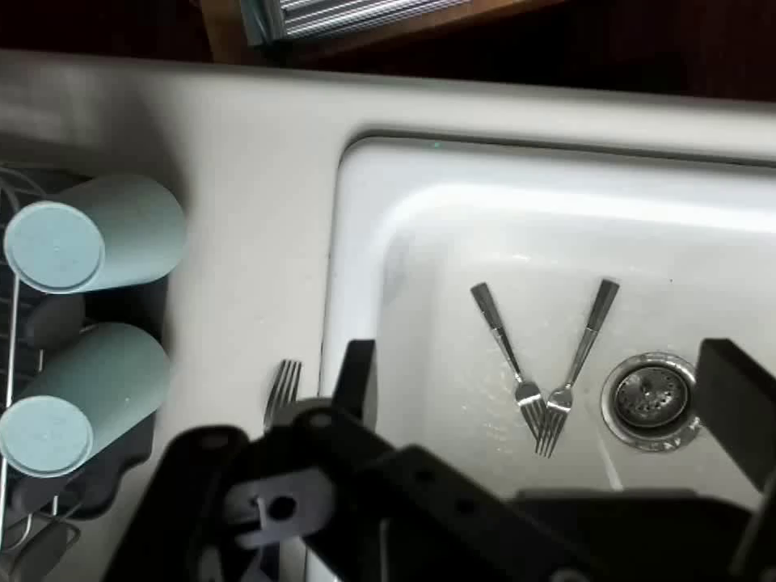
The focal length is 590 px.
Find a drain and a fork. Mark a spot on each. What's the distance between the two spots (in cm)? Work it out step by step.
Drain: pixel (650, 417), depth ≈ 64.8 cm
Fork: pixel (560, 401), depth ≈ 65.3 cm
Offset in the image plane ≈ 9.8 cm
Depth offset = 65.3 - 64.8 = 0.5 cm
Distance = sqrt(offset in the image plane^2 + depth offset^2) = sqrt(9.8^2 + 0.5^2) = 9.8 cm
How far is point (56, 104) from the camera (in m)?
0.50
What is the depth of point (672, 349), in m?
0.63
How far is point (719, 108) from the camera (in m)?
0.43
